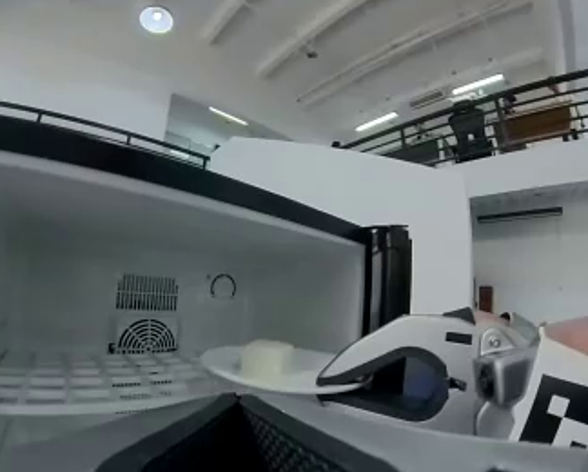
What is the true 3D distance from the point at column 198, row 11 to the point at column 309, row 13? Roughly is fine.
1.9 m
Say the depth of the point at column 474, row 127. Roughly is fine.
3.3 m
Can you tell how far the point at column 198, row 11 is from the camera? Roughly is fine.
3.8 m
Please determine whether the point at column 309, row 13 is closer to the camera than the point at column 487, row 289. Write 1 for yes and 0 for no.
0
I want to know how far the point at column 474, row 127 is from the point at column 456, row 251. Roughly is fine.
2.4 m
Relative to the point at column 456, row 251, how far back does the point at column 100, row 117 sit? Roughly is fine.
1.4 m
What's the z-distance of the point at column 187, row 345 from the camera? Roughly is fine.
0.4 m
